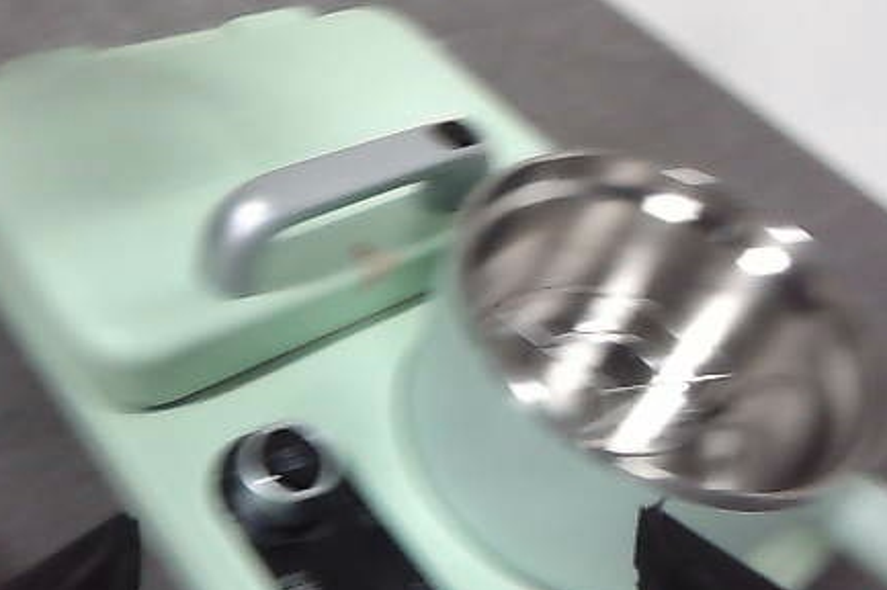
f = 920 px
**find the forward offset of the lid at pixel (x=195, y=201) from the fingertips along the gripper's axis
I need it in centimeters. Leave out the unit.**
26.0

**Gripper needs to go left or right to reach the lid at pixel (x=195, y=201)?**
left

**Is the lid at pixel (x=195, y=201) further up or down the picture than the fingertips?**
up

